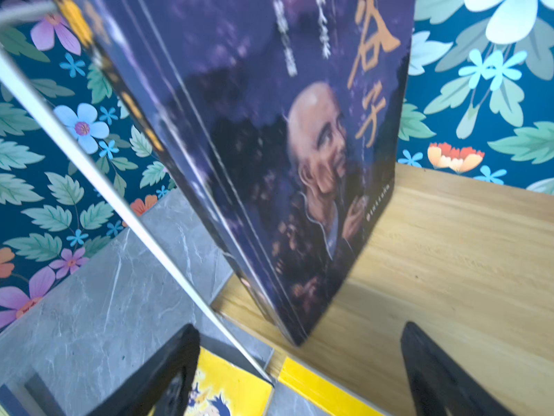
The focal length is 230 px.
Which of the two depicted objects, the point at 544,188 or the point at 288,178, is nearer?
the point at 288,178

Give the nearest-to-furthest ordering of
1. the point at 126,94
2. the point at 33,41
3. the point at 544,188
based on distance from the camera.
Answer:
the point at 126,94 → the point at 544,188 → the point at 33,41

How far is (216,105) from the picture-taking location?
0.071 metres

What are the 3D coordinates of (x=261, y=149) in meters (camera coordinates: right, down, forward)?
(-0.005, -0.020, 0.086)

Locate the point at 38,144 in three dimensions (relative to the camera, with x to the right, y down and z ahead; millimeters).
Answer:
(-414, -106, 446)

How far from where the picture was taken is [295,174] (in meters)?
0.100

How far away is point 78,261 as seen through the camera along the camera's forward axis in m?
0.550

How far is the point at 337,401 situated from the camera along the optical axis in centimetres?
24.7

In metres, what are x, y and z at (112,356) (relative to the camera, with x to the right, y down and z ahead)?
(-0.235, 0.200, 0.367)

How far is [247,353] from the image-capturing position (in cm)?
21.7

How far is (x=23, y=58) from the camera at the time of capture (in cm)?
40.0

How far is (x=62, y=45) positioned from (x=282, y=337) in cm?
57.3

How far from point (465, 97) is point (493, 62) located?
3.7cm

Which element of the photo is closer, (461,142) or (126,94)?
(126,94)

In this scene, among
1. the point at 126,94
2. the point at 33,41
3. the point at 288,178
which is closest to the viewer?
the point at 126,94

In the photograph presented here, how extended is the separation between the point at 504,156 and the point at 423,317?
0.809 feet

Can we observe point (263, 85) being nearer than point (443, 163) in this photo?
Yes

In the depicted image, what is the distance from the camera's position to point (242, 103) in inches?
3.00

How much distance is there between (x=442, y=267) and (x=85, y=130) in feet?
2.040

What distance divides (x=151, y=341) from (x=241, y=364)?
14.4 cm

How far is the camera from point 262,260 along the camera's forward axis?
0.323 ft

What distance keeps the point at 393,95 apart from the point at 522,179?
0.830ft

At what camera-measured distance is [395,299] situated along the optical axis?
0.490 feet
